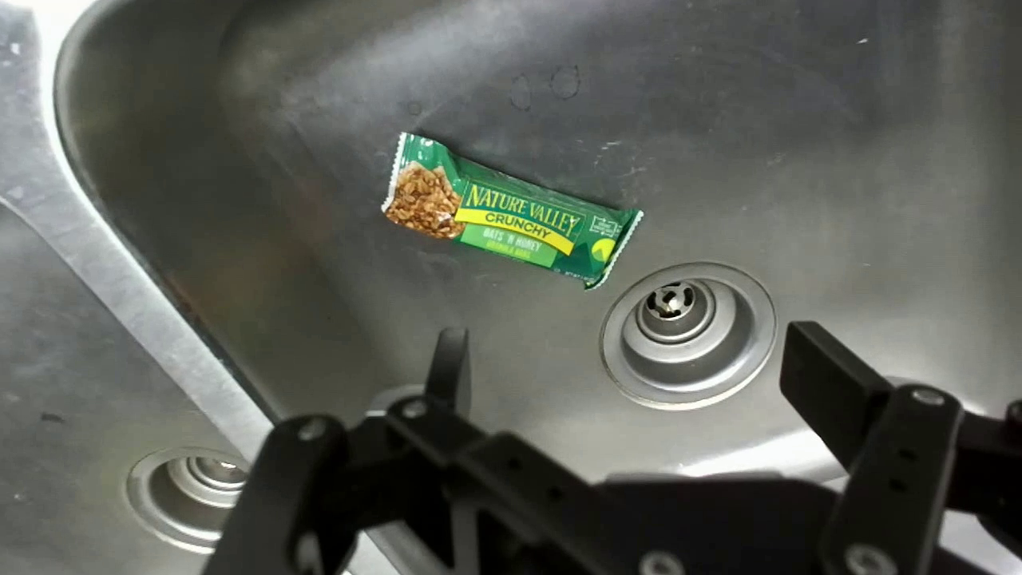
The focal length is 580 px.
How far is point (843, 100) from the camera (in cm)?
30.5
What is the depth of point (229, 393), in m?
0.23
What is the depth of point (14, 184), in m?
0.18
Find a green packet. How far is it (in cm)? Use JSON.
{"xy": [456, 200], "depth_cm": 30.3}
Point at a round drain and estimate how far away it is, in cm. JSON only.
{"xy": [690, 326], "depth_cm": 40.3}
